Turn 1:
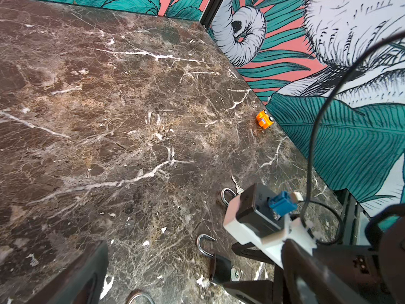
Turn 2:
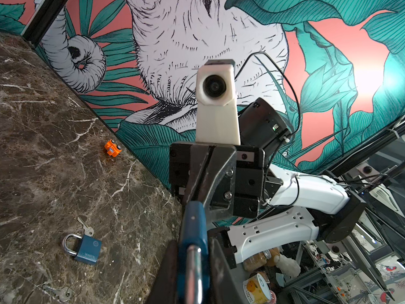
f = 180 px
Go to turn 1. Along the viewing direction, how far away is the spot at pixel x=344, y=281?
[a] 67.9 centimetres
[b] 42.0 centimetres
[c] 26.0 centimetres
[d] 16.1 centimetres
[d]
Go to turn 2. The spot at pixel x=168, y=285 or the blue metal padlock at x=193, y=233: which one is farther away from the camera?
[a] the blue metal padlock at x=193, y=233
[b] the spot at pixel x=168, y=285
[a]
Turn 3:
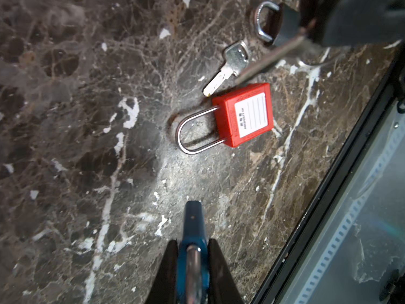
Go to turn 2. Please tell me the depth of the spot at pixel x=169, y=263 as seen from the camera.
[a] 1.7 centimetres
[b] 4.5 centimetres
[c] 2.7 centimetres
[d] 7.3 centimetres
[d]
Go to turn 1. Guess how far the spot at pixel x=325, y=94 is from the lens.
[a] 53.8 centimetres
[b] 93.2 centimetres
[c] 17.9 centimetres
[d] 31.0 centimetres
[a]
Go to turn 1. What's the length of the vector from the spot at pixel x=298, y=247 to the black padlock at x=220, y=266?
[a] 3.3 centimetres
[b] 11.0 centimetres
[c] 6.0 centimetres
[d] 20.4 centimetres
[d]
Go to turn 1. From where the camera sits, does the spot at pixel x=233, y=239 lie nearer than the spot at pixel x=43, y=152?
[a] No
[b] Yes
[a]
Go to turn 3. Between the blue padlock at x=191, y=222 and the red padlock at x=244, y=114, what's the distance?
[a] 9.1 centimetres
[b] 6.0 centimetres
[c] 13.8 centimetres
[a]
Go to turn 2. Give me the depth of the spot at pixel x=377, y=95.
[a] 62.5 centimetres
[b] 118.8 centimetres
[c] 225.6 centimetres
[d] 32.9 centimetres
[a]
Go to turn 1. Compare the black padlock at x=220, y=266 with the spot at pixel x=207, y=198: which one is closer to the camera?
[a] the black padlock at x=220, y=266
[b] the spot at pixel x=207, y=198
[a]
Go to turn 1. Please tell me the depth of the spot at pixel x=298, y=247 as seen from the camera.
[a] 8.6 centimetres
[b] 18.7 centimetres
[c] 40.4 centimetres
[a]
